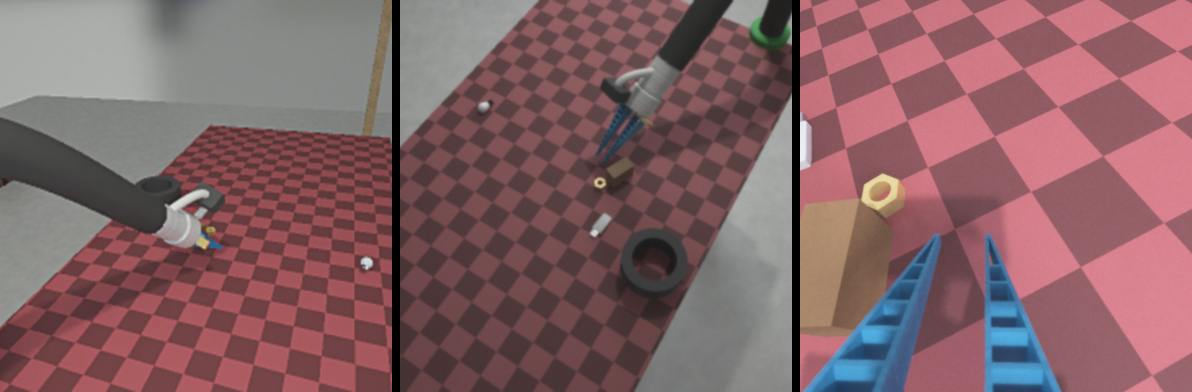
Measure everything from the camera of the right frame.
Operator: Need to know if the block seen at (832, 270) is further from the camera than the nut seen at (878, 190).
Robot: No
Operator: Let me know the depth of the surface at (890, 209).
Robot: 153 mm
Operator: I'd like the distance from the camera to the surface at (1190, 82).
Robot: 176 mm
Operator: How far away from the viewer does the surface at (1117, 3) sit?
Robot: 222 mm
Operator: distance camera the surface at (848, 173)
Robot: 175 mm
Operator: From the camera, how far is the surface at (1056, 155)?
Robot: 163 mm
Operator: Guess how far the surface at (1047, 157) is from the lens.
Robot: 163 mm
